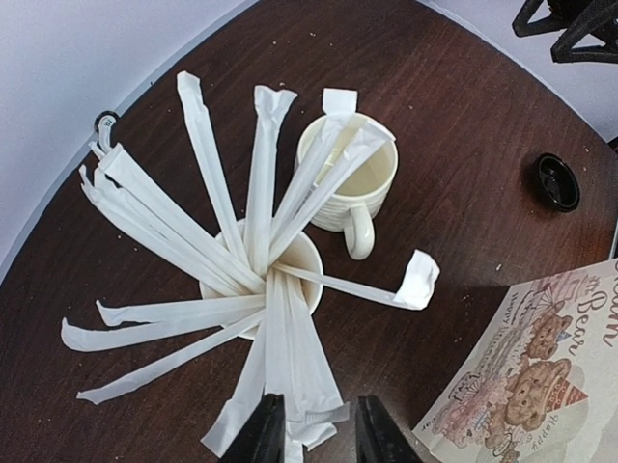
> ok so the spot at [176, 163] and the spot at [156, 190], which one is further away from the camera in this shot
The spot at [176, 163], I'd say.
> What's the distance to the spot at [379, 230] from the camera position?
Roughly 352 mm.
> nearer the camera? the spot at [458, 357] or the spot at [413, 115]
Going with the spot at [458, 357].
